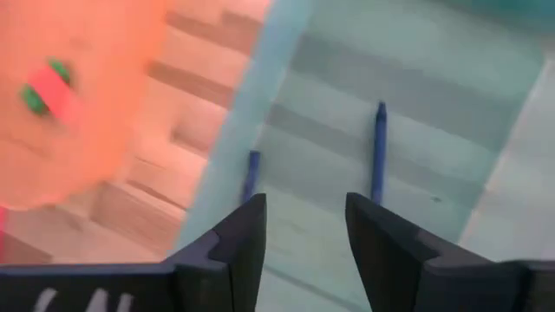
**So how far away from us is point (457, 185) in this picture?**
Maybe 204mm.

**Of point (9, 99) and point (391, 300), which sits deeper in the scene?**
The more distant is point (9, 99).

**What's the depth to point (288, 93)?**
That's 216mm.

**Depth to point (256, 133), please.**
Maybe 221mm.

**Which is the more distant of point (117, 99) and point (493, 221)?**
I think point (117, 99).

